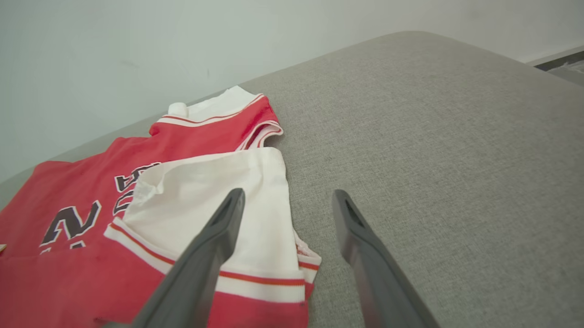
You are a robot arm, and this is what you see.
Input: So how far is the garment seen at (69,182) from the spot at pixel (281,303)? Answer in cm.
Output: Around 32.9 cm.
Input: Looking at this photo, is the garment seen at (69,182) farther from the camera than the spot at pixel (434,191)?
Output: yes
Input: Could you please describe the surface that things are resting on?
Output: A plain grey surface
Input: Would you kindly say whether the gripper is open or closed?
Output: Open
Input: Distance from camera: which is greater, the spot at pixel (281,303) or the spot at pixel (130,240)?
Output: the spot at pixel (130,240)
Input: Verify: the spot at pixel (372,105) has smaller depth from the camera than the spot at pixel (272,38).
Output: yes
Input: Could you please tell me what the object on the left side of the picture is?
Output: A red and white jersey
